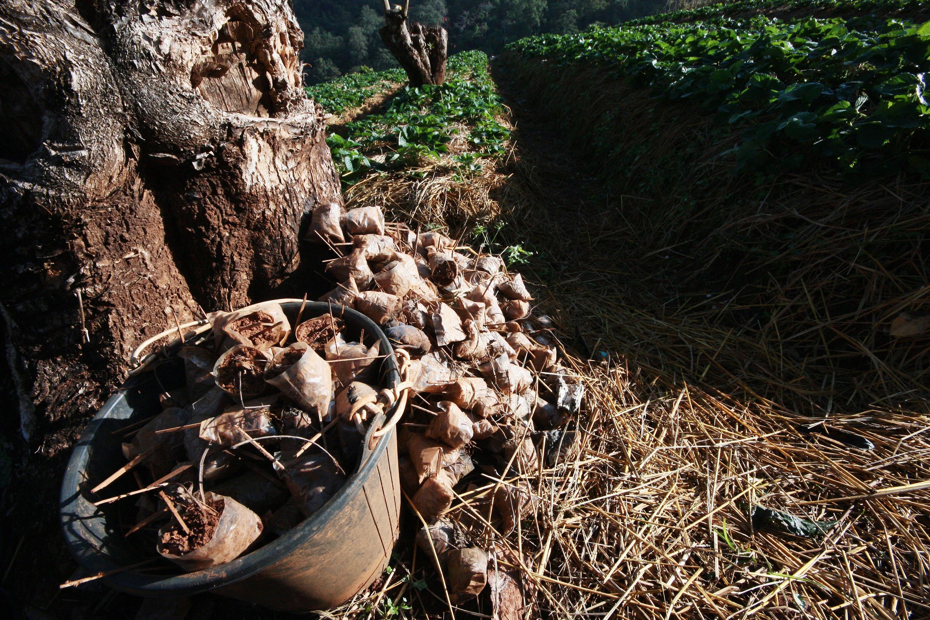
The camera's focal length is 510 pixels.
(1) The point at x=250, y=4 vs the point at x=208, y=451, which is nearer the lens?
Solution: point at x=208, y=451
(2) The wooden stick at pixel x=148, y=488 vs the point at x=86, y=182, which is nearer the lens?
Solution: wooden stick at pixel x=148, y=488
(3) The point at x=0, y=24 vs the soil-filled bag at pixel x=210, y=535, which is nearer the lens?
Solution: soil-filled bag at pixel x=210, y=535
(4) What's the straight distance from the wooden stick at pixel x=148, y=488 over to the point at x=250, y=4, in millimeters? Just the number.
Solution: 730
(5) how far is it the soil-filled bag at pixel x=210, y=535 to the point at x=0, y=24
Report lengths in millimeters. Just the number.
Solution: 669
(6) What distance separates the point at x=86, y=182 from the point at x=208, y=451, in millimeters? Just the number.
Solution: 413
